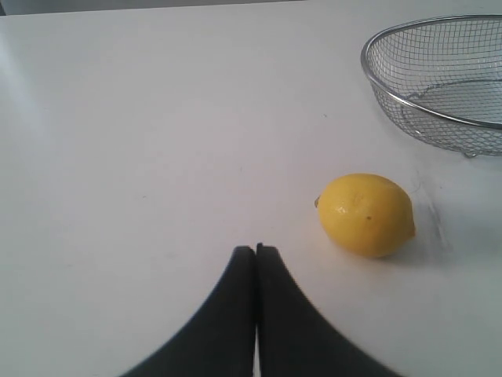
To retreat from the basket at <433, 70>, should a gripper at the image's centre head right or left in the picture? -> left
Is the basket at <433, 70> farther from the left or right edge of the photo? -> left
To get the lemon centred in the shot as soon as possible, should the camera turn left or right? -> right
Which edge of the photo, right or left, is the lemon farther from? -> left
